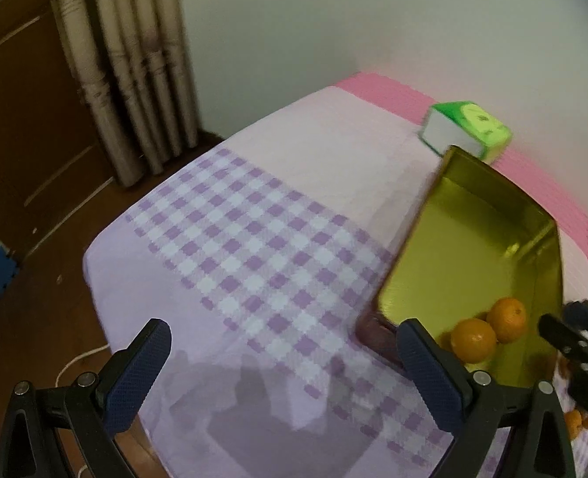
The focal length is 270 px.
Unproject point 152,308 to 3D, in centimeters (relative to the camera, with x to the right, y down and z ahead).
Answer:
(-11.3, 5.5, 19.0)

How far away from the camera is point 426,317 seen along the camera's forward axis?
19.7 cm

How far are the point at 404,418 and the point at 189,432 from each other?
0.500 feet

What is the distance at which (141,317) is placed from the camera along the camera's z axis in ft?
0.61

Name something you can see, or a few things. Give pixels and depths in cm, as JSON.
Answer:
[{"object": "gold tin tray", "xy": [468, 230], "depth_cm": 25.0}, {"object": "pink mat", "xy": [391, 92], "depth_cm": 43.1}, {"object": "green tissue pack", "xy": [468, 131], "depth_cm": 26.8}, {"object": "checked purple cloth", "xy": [251, 252], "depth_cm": 22.3}]

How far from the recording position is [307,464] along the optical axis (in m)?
0.13

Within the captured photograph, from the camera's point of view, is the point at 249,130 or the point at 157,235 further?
the point at 249,130

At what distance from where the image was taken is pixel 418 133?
0.35 meters

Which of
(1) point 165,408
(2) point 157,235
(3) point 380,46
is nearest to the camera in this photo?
(1) point 165,408

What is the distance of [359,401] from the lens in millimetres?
160

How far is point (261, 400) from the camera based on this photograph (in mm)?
159

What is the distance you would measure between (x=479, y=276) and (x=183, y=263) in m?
0.28

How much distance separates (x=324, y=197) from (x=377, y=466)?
0.24 meters

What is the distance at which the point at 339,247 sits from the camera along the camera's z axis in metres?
0.23

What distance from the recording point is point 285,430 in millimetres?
147

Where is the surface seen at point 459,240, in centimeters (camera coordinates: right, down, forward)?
(17.0, 0.1, 24.1)

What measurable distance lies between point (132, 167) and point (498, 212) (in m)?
1.09

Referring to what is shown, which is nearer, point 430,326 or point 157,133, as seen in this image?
point 430,326
